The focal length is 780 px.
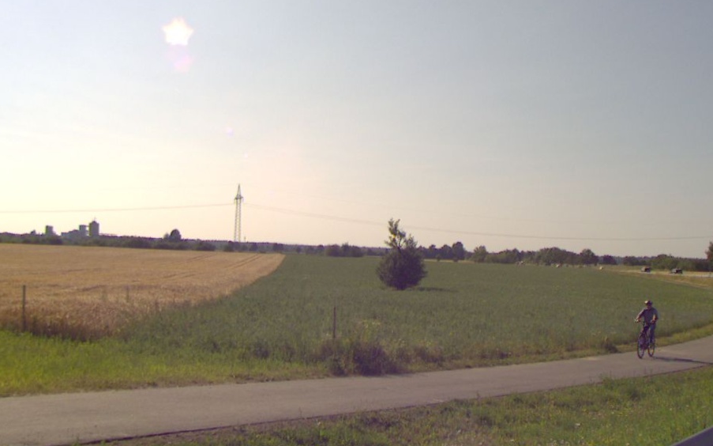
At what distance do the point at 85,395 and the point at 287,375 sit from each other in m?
4.29

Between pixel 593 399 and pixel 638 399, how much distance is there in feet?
4.32

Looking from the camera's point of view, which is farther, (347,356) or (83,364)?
(347,356)

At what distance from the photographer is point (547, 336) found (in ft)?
81.5

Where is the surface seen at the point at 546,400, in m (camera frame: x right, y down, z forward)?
(3.13, 2.83, 13.07)

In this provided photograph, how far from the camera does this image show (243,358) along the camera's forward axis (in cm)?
1593

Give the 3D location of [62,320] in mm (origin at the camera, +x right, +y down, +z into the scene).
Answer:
(-7039, 2256, 18374)

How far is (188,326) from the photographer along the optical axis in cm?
1948

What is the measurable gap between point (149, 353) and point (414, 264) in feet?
197

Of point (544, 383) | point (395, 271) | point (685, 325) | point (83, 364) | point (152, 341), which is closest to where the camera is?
point (83, 364)

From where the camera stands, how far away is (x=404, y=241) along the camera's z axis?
76.4m

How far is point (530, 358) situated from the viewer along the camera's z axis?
21001 mm

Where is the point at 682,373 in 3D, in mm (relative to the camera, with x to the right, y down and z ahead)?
(7732, 3454, 18961)

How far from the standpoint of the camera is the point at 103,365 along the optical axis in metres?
13.1

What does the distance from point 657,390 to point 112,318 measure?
42.2 feet

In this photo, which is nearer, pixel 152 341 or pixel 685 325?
pixel 152 341

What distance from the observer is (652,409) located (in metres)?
13.5

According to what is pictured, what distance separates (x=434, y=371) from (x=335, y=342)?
223 centimetres

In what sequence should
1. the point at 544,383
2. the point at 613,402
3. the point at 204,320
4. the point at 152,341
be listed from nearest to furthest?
the point at 613,402 < the point at 544,383 < the point at 152,341 < the point at 204,320

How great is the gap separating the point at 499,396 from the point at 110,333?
1006cm

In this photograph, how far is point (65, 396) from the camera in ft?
34.3

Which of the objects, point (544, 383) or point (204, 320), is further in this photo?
point (204, 320)

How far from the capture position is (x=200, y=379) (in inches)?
509
